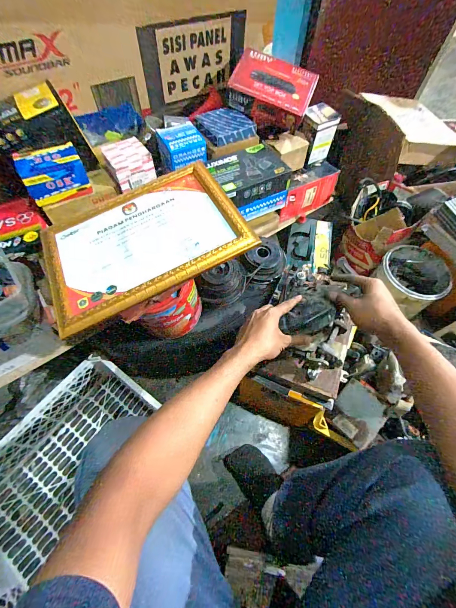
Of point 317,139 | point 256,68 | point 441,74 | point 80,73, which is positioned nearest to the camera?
point 80,73

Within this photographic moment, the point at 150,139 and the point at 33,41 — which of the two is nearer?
the point at 33,41

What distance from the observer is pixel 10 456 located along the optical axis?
2.029 ft

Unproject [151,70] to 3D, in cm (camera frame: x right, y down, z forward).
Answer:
(-17.7, -54.2, 65.0)

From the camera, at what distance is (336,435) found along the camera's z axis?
608 mm

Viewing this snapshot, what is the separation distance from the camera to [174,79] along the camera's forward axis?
68.8cm

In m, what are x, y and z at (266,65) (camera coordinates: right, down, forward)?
(0.093, -0.580, 0.682)

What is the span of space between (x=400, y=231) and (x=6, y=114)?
95.9 cm

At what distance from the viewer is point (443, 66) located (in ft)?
5.936

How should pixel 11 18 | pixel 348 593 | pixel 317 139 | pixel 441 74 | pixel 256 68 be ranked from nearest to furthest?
pixel 348 593
pixel 11 18
pixel 256 68
pixel 317 139
pixel 441 74

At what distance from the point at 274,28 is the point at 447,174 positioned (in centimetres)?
72.3

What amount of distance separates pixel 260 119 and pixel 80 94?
409 mm

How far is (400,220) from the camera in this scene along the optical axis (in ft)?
2.637

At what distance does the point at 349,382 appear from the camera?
63.4 cm

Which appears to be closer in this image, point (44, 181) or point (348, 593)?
point (348, 593)

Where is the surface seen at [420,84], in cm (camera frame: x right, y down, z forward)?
(83.1, -95.0, 121.3)

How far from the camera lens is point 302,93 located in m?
0.676

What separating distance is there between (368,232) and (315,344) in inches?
20.00

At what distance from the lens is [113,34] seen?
578 mm

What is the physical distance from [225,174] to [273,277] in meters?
0.270

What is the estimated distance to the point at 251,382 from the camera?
2.565 feet

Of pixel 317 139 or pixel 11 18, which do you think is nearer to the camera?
pixel 11 18

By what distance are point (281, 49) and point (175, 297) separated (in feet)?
2.514
